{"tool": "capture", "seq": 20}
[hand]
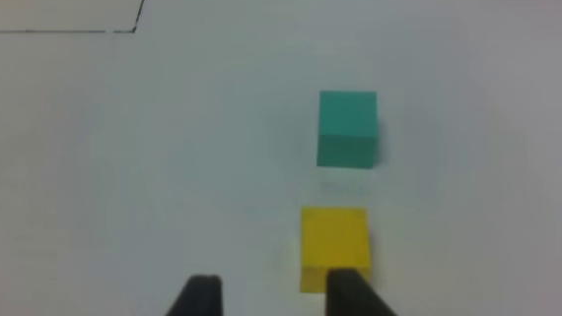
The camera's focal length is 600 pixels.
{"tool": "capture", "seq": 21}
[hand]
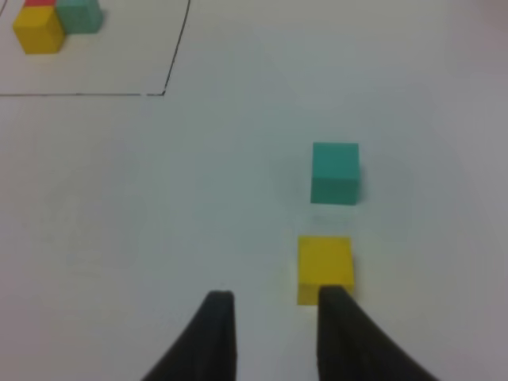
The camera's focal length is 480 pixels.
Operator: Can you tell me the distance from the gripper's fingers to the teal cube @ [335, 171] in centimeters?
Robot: 30.0
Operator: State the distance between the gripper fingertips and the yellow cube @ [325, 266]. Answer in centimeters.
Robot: 24.7
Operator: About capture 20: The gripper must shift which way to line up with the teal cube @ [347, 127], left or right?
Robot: right
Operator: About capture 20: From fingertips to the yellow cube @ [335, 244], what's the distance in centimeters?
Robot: 24.7
